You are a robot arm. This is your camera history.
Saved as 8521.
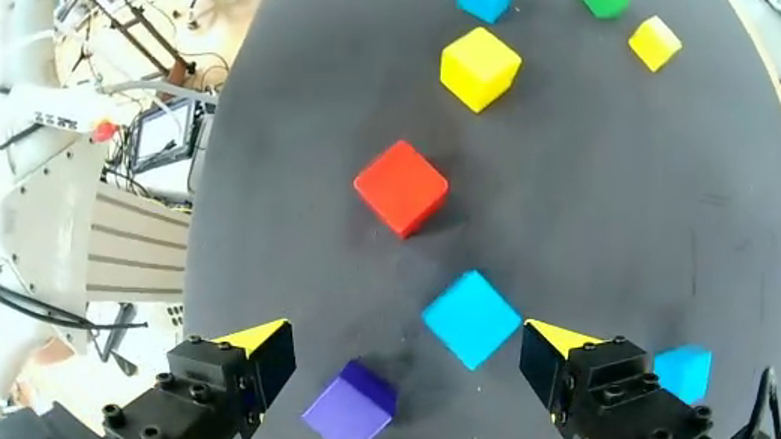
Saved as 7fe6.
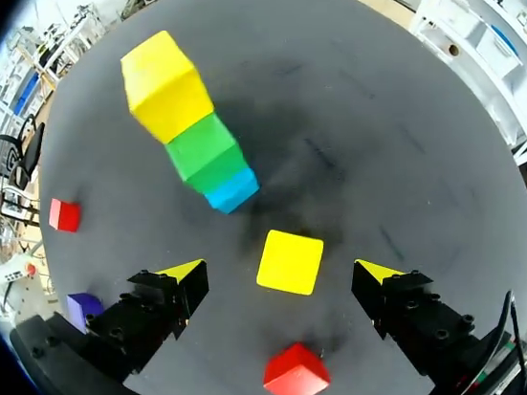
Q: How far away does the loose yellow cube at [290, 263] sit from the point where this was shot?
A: Somewhere near 100 mm.
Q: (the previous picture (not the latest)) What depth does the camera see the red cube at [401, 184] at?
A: Around 132 mm.
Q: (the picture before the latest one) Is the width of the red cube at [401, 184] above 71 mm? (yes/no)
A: No.
